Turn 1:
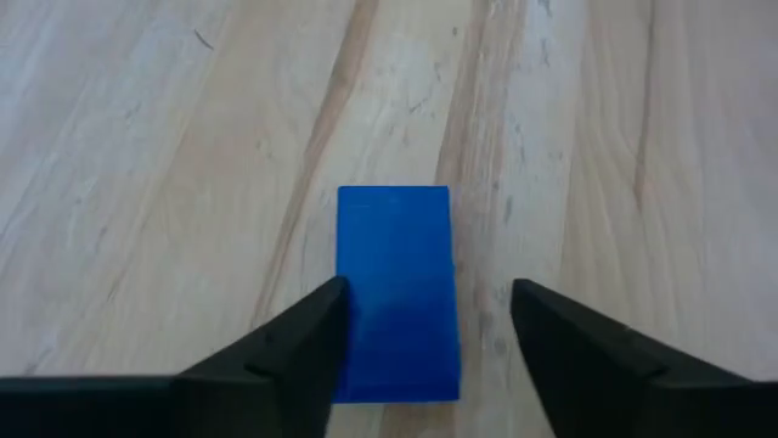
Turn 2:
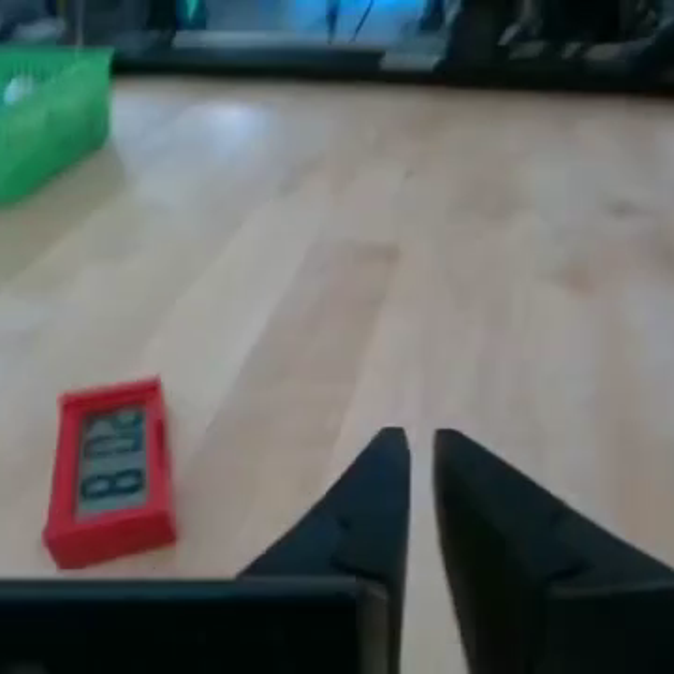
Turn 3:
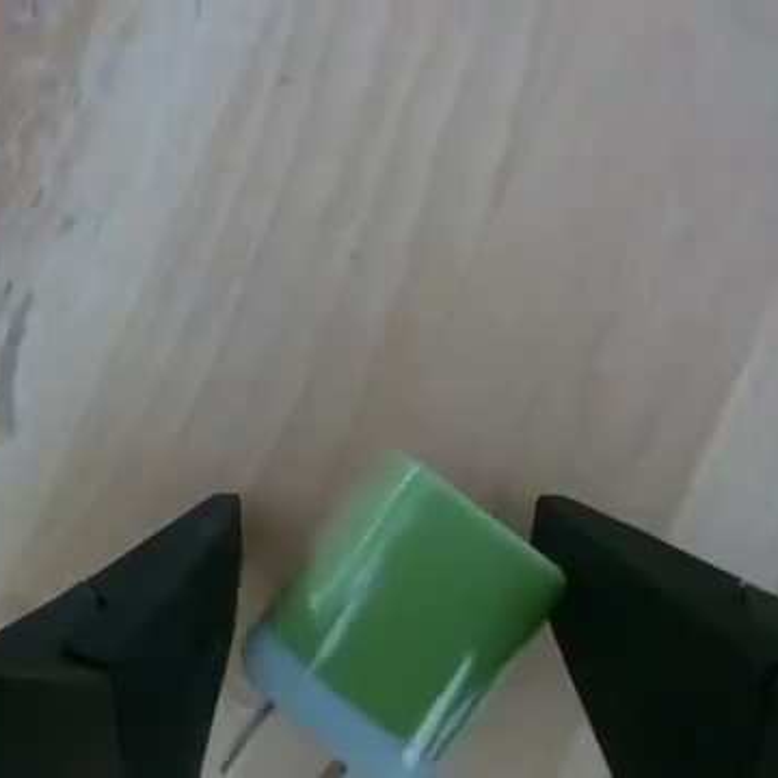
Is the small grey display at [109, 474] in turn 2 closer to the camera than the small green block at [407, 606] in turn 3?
No.
